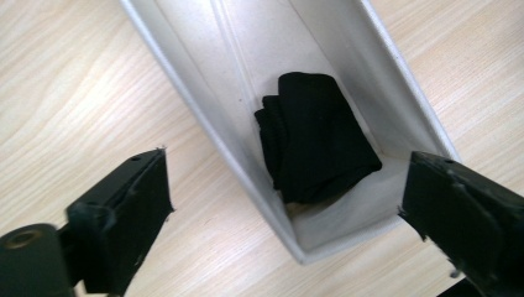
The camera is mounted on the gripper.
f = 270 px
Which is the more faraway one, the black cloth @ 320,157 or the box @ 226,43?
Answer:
the box
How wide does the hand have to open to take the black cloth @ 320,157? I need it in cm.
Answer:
approximately 7.9 cm
